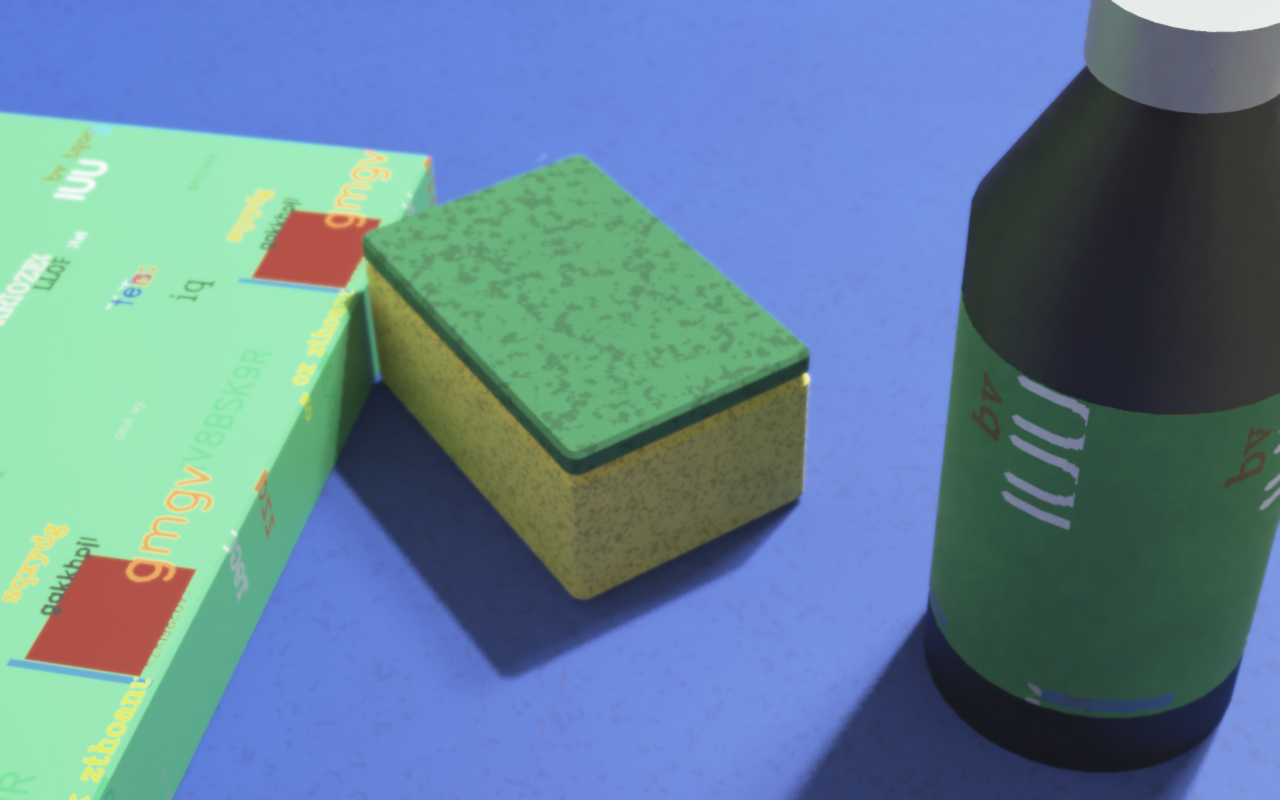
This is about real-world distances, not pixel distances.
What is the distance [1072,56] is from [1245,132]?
263mm

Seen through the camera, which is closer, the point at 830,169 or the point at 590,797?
the point at 590,797

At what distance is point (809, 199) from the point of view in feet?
1.595

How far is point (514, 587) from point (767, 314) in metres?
0.073

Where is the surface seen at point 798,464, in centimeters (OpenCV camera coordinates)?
(3.2, 1.3, 39.5)

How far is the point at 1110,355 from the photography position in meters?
0.290

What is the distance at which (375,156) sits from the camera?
1.500 ft

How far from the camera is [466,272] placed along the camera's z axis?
39.9 centimetres

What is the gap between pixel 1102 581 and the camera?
318mm

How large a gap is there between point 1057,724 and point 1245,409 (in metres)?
0.075

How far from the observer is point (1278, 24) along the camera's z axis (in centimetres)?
26.9

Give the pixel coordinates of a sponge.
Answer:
(588, 371)

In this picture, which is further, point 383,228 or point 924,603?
point 383,228

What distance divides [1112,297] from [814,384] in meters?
0.149

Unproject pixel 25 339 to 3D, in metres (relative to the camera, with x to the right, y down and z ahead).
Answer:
(-0.128, -0.013, 0.407)

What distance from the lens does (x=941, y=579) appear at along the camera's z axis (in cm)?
35.0

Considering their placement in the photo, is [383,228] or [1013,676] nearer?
[1013,676]

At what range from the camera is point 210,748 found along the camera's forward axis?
1.171 ft
